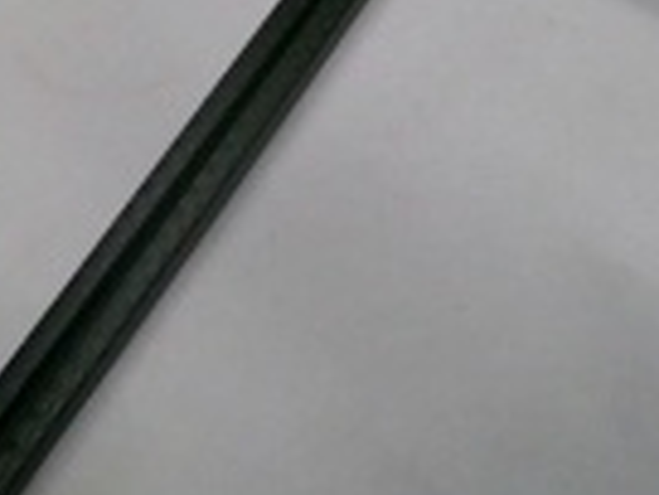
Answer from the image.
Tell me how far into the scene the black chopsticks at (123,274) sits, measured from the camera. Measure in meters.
Estimated at 0.153 m.

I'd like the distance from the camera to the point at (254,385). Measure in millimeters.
I'd estimate 145 mm.

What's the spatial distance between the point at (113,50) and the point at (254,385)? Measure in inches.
Around 2.8 in, point to point.

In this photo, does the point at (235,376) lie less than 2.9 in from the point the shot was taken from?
Nope

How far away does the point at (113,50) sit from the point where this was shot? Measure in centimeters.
The camera is 18.2 cm from the point at (113,50).

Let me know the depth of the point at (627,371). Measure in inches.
It's roughly 5.8 in from the lens.

